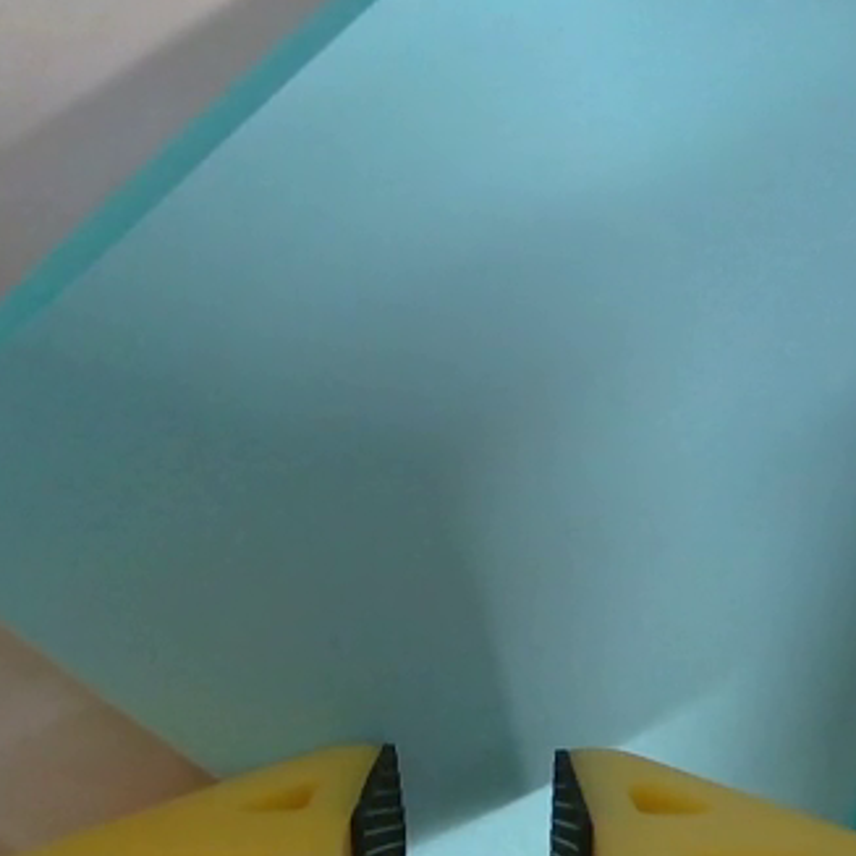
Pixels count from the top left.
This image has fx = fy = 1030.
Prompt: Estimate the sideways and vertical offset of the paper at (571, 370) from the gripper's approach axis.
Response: right 0.9 centimetres and up 3.5 centimetres

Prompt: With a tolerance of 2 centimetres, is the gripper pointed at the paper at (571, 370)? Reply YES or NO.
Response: NO

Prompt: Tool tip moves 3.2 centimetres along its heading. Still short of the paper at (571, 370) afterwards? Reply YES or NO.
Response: NO

